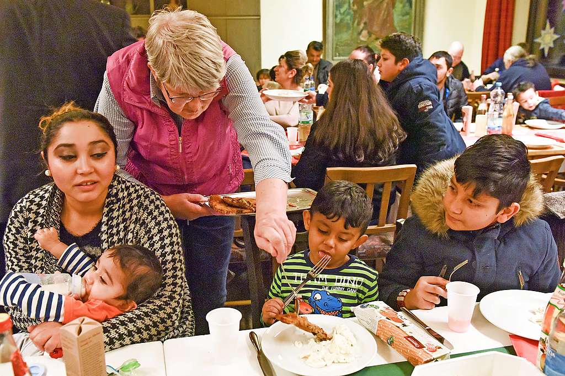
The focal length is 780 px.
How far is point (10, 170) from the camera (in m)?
2.084
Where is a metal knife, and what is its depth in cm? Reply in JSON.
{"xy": [427, 328], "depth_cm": 182.9}
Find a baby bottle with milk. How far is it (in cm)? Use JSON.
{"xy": [57, 283], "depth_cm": 188.0}
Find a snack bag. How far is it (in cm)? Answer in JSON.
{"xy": [400, 333], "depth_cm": 176.6}
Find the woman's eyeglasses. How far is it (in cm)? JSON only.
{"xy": [191, 98], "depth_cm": 200.8}
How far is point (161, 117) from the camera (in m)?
2.157
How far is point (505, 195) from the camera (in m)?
2.118
